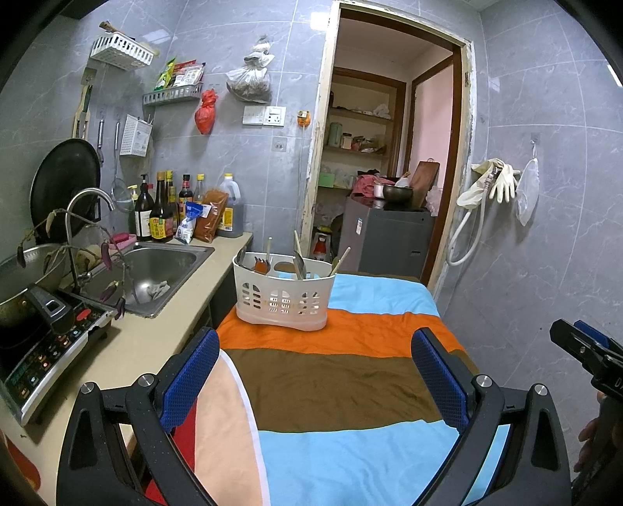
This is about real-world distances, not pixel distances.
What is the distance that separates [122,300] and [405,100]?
8.363 feet

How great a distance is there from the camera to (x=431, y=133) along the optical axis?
147.5 centimetres

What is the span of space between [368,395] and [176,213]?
94.8 centimetres

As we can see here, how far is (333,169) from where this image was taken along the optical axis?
7.231 feet

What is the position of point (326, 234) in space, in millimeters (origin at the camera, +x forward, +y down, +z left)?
(2132, -253, -119)

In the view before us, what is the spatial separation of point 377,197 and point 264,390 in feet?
5.519

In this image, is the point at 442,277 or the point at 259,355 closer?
the point at 259,355

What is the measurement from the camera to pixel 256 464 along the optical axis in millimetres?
200

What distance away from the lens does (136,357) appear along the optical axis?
0.994 ft

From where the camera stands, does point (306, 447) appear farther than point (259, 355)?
No

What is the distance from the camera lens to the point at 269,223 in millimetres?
1013

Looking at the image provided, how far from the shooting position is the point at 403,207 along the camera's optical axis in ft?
4.892

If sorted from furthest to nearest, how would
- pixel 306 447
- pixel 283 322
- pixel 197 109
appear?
pixel 197 109
pixel 283 322
pixel 306 447

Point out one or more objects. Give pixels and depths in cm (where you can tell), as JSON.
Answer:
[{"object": "white slotted utensil basket", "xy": [282, 298], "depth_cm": 42.6}, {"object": "induction cooker", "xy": [43, 339]}, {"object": "counter", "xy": [156, 335], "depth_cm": 36.6}, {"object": "steel sink", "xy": [156, 269], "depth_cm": 76.0}, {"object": "striped cloth", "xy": [331, 374], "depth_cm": 35.9}, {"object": "grey cabinet", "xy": [389, 238], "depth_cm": 144.2}]

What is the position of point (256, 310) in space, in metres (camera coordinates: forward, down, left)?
(0.449, 0.092, 0.110)

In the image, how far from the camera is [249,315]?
46.0 cm

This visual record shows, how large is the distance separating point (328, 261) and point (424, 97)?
67.93 inches

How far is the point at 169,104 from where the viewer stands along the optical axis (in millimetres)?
760
